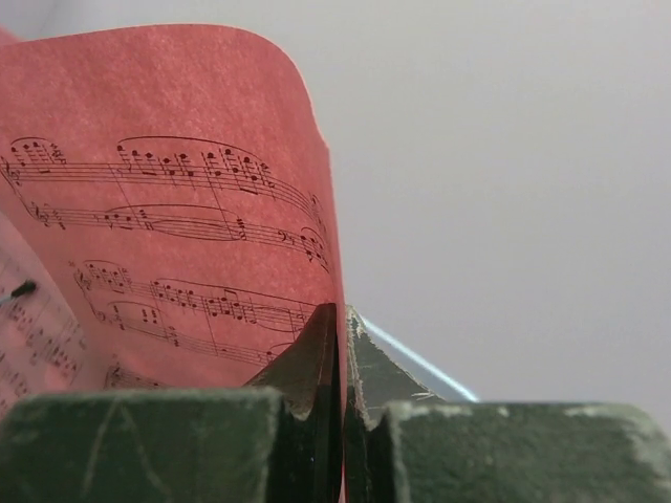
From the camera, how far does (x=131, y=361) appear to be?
0.707ft

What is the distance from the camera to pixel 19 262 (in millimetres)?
261

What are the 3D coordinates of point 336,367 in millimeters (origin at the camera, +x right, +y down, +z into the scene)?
(0, 24, 94)

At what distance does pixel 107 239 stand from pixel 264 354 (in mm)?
78

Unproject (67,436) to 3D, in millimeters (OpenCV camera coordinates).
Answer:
(-19, 13, 32)

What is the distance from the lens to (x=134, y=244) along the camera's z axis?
0.180 metres

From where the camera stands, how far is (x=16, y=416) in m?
0.034

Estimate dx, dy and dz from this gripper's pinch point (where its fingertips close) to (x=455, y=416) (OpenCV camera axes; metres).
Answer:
(0.009, -0.016, -0.115)

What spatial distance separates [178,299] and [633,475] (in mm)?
178

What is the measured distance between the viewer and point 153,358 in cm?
20.9

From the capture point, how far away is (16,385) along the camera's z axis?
24.4 cm

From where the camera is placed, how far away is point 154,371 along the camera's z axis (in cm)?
21.3

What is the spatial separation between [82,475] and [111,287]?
18.2cm

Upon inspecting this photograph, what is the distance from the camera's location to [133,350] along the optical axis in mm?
211

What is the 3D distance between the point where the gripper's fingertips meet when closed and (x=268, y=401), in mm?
113

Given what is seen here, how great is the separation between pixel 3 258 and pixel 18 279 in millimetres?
20

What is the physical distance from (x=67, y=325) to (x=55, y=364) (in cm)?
2.1

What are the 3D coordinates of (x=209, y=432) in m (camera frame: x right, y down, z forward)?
(-0.009, 0.013, 0.032)

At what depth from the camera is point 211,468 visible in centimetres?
3.1

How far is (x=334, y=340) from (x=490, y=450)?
0.260ft
